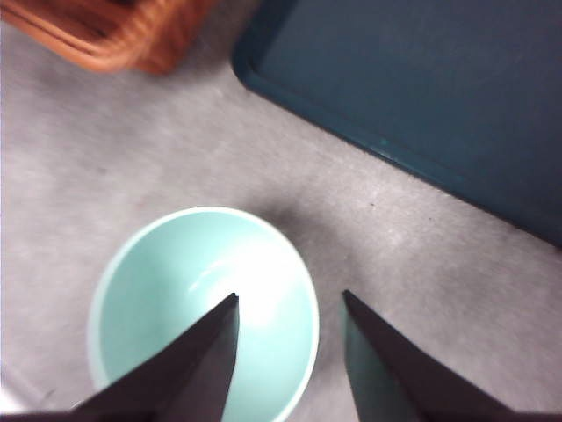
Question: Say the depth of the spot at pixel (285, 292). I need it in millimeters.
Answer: 244 millimeters.

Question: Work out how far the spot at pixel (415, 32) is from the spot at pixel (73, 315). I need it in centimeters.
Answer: 29.8 centimeters.

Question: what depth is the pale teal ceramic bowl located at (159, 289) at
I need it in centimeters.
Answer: 23.9 centimeters.

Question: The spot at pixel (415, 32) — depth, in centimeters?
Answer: 25.9 centimeters.

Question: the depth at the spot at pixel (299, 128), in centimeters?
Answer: 26.8 centimeters.

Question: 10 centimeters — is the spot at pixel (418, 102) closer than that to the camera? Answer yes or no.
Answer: No.

